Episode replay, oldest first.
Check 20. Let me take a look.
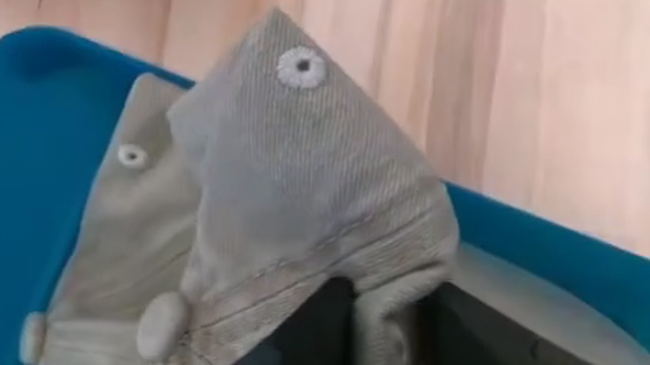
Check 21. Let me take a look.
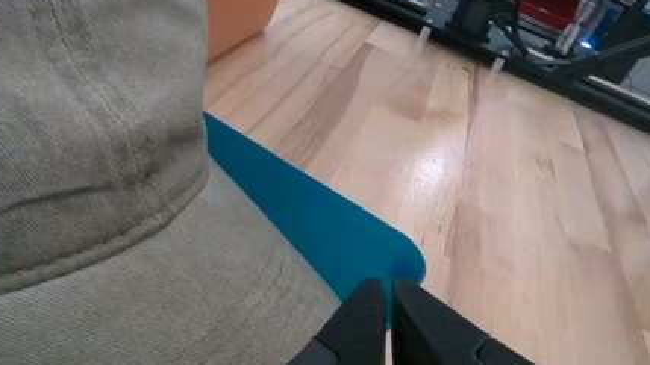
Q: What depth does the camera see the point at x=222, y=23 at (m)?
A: Around 0.391 m
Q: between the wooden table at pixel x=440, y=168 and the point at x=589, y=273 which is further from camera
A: The wooden table at pixel x=440, y=168
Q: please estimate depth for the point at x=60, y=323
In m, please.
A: Around 0.118 m
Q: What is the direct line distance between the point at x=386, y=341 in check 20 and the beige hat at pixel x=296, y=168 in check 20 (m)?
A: Around 0.039 m
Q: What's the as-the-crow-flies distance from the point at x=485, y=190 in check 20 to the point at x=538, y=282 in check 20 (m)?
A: Around 0.058 m
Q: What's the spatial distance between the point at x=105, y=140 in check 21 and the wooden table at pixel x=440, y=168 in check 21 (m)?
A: Around 0.316 m
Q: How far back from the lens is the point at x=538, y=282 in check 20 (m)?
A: Around 0.154 m
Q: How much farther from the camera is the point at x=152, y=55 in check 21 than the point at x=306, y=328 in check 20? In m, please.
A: 0.072 m
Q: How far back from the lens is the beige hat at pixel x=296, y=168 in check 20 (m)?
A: Around 0.102 m
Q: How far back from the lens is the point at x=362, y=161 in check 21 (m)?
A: Around 0.378 m
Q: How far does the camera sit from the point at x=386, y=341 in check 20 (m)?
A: Around 0.089 m
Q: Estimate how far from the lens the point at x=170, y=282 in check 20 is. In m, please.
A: Around 0.149 m
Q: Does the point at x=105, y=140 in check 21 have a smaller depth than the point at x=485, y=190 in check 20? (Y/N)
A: Y
